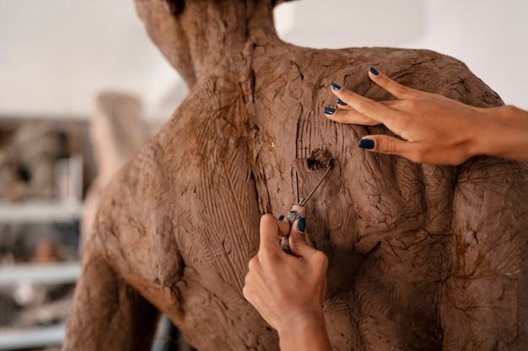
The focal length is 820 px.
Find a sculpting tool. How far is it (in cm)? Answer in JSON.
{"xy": [299, 205], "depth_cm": 91.2}
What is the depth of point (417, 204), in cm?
88.4
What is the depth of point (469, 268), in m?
0.866
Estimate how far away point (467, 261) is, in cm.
86.6
